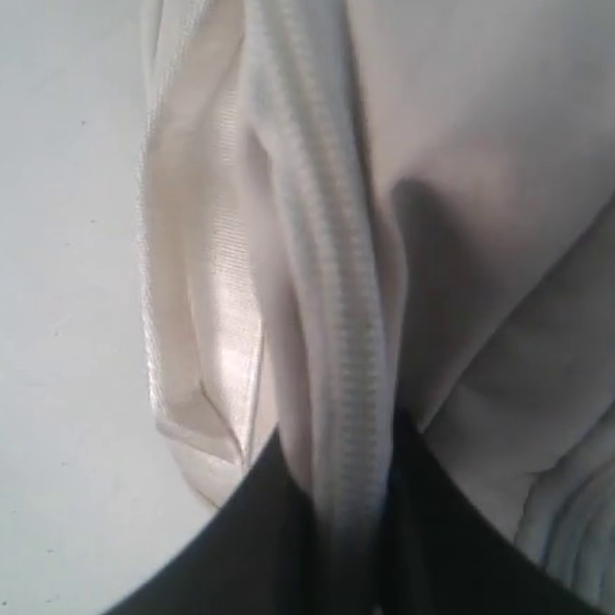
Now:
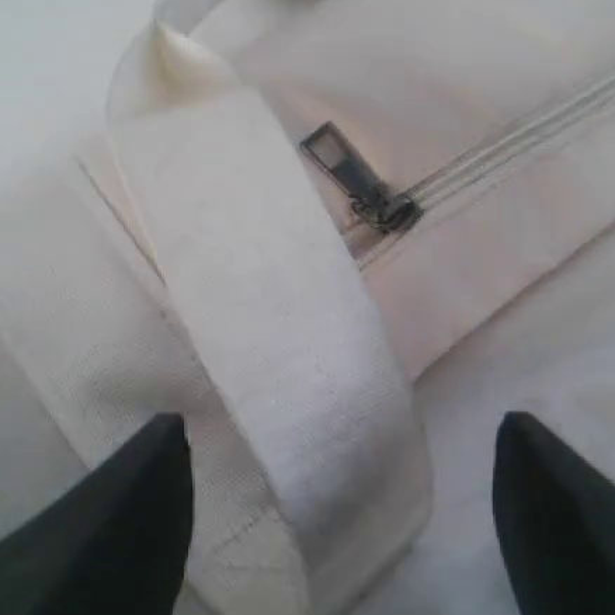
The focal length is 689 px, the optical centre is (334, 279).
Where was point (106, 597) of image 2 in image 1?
on the gripper
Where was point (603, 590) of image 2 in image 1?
on the gripper
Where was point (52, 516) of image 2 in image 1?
on the gripper
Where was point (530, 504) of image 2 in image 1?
on the gripper
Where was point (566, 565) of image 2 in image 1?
on the gripper
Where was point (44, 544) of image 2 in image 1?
on the gripper
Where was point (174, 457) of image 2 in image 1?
on the gripper
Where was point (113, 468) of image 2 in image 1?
on the gripper
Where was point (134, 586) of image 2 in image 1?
on the gripper
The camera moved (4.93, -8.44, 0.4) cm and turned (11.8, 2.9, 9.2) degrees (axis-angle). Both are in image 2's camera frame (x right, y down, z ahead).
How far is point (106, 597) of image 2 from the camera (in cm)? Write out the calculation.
Same point in image 1: it moves with the camera, so can't triangulate
Estimated depth ~ 8.0 cm
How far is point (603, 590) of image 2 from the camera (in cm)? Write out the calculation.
Same point in image 1: it moves with the camera, so can't triangulate
Estimated depth ~ 7.7 cm
